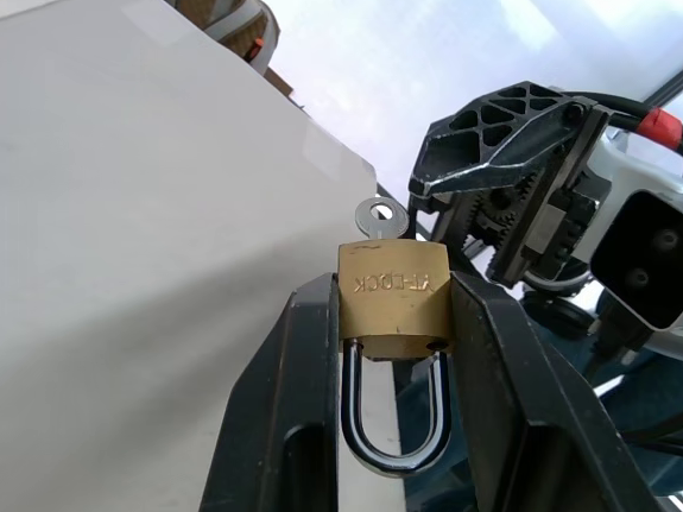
> Which is closest to the camera between the spot at pixel (532, 368) and the spot at pixel (575, 248)?
spot at pixel (532, 368)
> Please compare the spot at pixel (255, 19) and the spot at pixel (187, 289) and say which is nearer to the camera.
spot at pixel (187, 289)
> Report the point-to-point distance between the spot at pixel (532, 368) and the spot at pixel (44, 313). (Unit: centimetres) Digits only.
23.3
> How much farther away does the spot at pixel (38, 283) sit than the spot at pixel (132, 484), in centimetres? Digits only.
3.3
> What distance is there between the spot at pixel (132, 484) and the spot at pixel (38, 283), in centimetres? Digits only.
10.9
> I'd like the distance from the camera to the spot at pixel (44, 313). (Unit: centimetres) Digits only.
22.4
